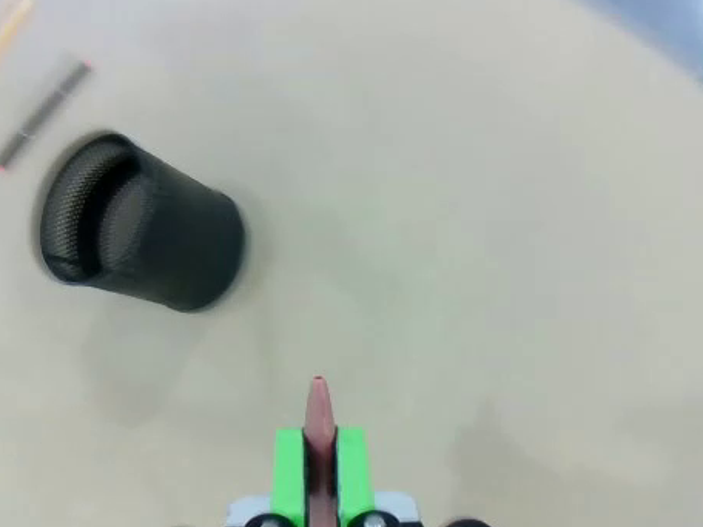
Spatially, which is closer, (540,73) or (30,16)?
(540,73)

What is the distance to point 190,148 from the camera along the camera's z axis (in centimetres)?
37.4

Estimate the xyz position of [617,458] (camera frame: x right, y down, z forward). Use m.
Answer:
(0.137, 0.096, 0.251)

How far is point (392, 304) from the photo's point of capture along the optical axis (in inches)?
12.07

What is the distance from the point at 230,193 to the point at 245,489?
186mm

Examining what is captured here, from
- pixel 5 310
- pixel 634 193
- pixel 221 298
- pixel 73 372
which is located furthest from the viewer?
pixel 5 310

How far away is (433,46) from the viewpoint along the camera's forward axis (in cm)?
33.0

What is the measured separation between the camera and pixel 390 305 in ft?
1.006

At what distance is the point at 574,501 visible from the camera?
0.830 feet

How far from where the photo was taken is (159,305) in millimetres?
355

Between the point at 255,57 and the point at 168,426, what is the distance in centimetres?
25.6

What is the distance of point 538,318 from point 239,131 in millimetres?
223

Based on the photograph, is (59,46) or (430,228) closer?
(430,228)

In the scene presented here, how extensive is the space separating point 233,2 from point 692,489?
438mm

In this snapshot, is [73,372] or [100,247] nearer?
[100,247]

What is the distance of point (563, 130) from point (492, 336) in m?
0.122

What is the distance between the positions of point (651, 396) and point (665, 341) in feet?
0.096

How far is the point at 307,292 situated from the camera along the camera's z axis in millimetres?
324

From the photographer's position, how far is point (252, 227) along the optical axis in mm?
345

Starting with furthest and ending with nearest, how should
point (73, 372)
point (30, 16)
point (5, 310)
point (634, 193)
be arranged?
point (30, 16) > point (5, 310) > point (73, 372) > point (634, 193)

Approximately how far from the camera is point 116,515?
1.090 feet

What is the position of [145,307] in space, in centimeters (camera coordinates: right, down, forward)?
(-13.8, 2.8, 35.9)

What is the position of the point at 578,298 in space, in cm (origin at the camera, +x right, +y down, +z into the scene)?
(11.8, 1.6, 27.5)
